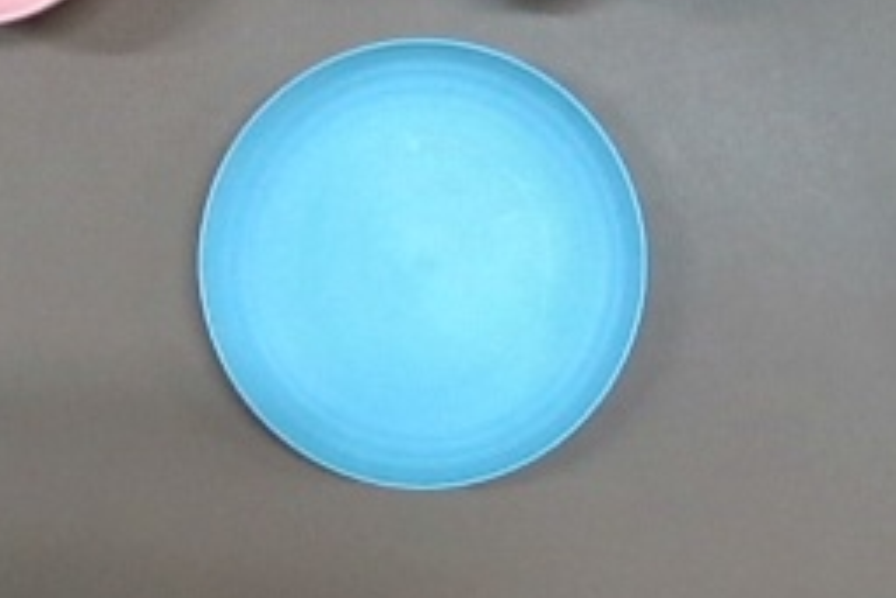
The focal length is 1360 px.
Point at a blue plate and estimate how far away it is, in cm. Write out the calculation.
Location: (421, 260)
Opposite edges: (197, 265), (649, 265)
Apparent size = 649 - 197 = 452 px
Physical size ≈ 20.2 cm
Depth = focal length · physical size / apparent size = 1360 · 20.2 / 452 = 60.8 cm
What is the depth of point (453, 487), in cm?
63.7
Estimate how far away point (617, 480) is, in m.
0.635
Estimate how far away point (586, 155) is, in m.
0.606
